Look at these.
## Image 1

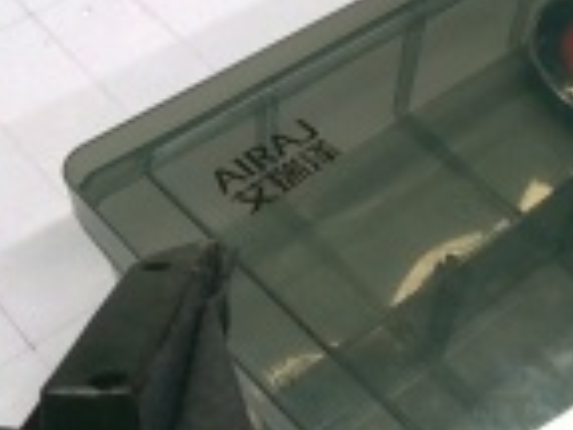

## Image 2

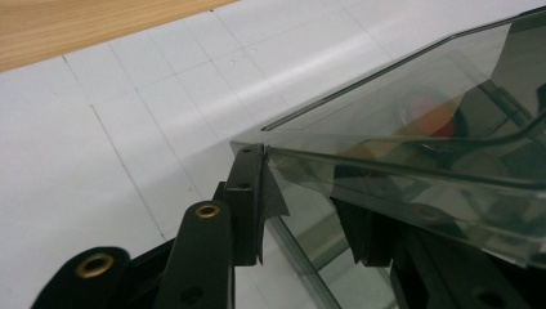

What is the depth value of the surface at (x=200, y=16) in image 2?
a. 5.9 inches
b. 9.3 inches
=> b.
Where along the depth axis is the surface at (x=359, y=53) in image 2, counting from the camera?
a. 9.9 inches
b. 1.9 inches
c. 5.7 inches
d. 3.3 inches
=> a.
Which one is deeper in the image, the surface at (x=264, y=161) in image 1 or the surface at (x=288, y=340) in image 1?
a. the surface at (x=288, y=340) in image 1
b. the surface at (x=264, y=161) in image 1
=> b.
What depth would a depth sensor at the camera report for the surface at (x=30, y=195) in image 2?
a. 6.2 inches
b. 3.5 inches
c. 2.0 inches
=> a.
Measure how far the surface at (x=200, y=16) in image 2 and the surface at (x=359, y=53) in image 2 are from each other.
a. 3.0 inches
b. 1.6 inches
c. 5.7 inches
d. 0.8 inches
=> c.
